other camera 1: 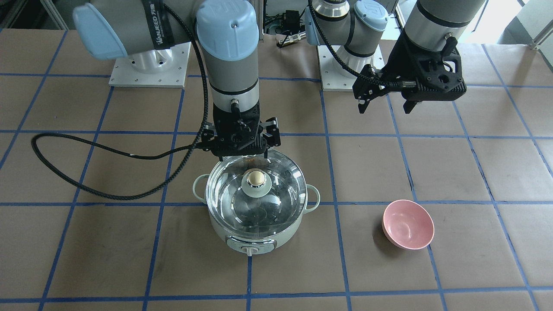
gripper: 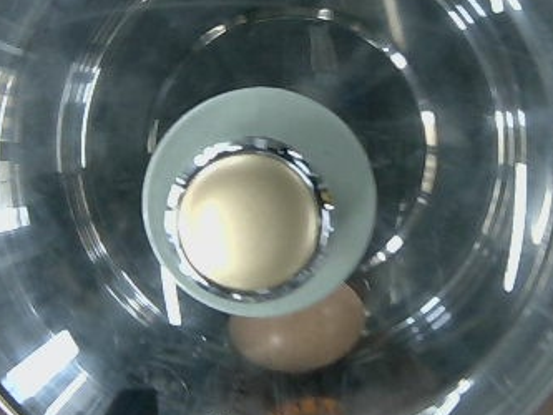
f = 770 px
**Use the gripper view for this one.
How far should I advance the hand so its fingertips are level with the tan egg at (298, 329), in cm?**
about 15.8 cm

